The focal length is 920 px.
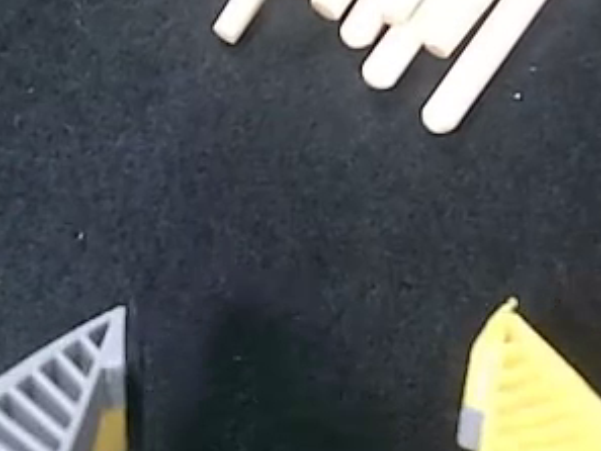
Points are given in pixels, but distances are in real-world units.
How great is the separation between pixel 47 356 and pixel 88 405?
11 mm

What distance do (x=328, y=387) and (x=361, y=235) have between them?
0.94 inches

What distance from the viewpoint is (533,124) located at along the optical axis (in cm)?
14.9

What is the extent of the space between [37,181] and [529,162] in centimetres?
7.8

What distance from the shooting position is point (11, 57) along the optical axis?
0.149m

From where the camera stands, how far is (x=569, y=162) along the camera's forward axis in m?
0.149

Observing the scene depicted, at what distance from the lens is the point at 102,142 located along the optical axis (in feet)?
0.485

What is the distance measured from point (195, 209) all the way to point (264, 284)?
1.6 cm

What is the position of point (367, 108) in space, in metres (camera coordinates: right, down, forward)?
(0.011, -0.019, 0.149)

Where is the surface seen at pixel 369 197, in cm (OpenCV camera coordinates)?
(1.1, -0.4, 14.7)

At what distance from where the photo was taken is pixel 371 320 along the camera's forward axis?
5.71 inches

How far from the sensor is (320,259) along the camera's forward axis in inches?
5.75

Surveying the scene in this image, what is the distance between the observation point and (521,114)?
0.150 metres

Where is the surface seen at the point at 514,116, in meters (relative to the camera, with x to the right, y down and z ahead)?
(0.033, -0.017, 0.149)

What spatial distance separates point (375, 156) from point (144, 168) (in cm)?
3.7

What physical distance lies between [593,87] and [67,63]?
84mm

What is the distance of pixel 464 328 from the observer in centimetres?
14.5

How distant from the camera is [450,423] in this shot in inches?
5.64
